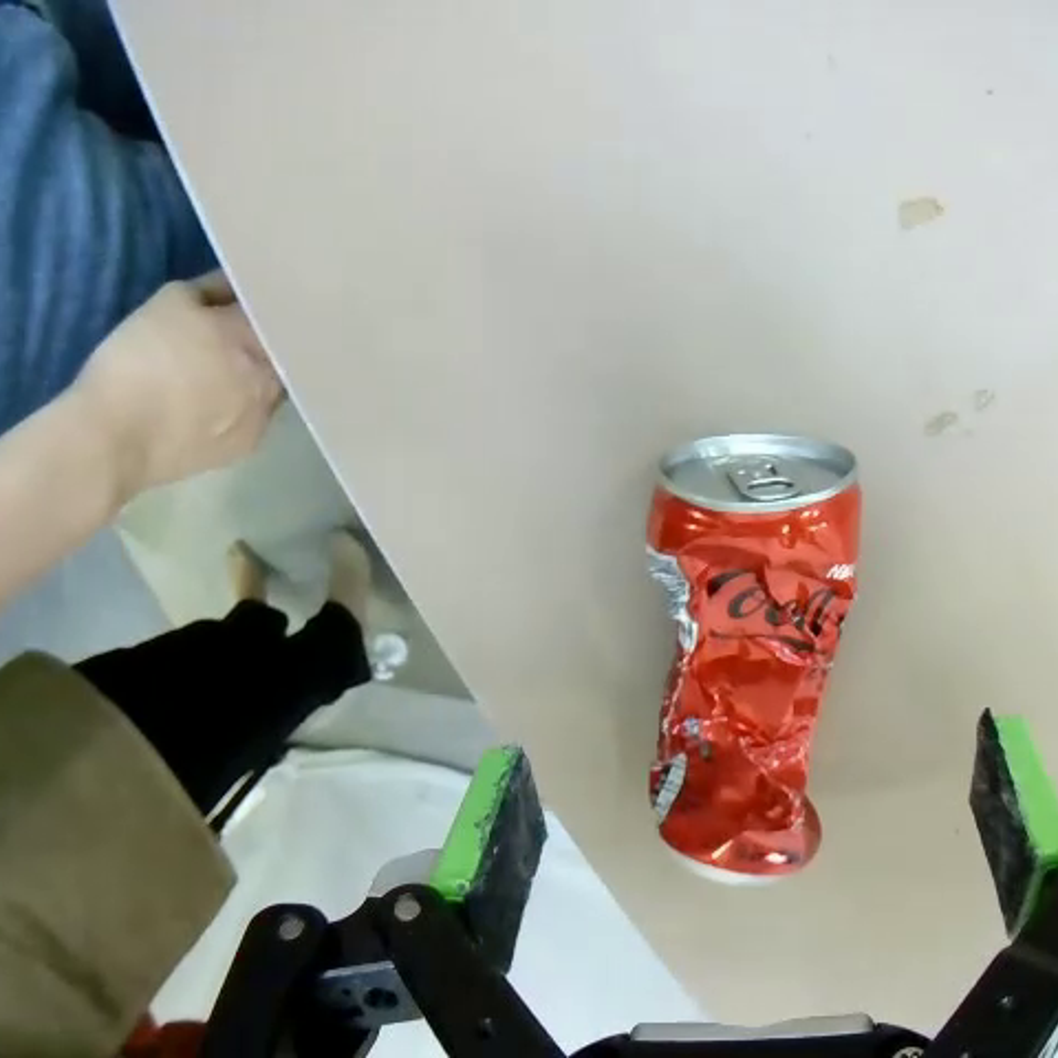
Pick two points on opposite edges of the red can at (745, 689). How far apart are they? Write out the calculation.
True size ≈ 12.5 cm
Opposite edges: (737, 878), (758, 435)
Size in pixels = √((758 − 737)² + (878 − 435)²) = 443 px
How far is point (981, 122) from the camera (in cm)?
18.1
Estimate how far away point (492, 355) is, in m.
0.224
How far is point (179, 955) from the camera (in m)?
0.554
